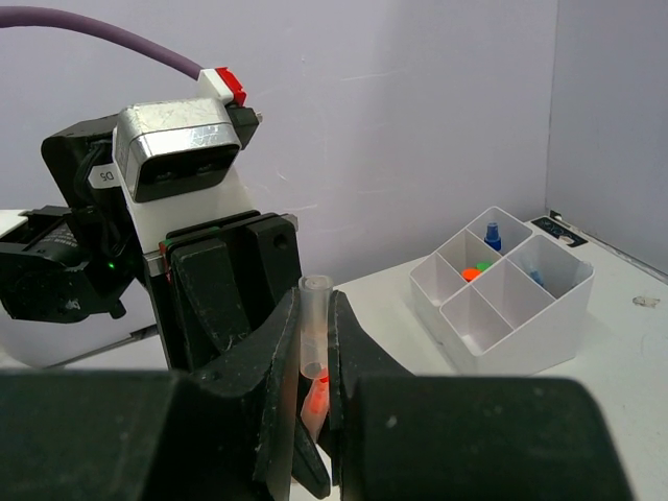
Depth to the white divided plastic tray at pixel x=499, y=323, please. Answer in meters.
0.476
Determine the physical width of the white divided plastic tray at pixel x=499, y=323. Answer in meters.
0.200
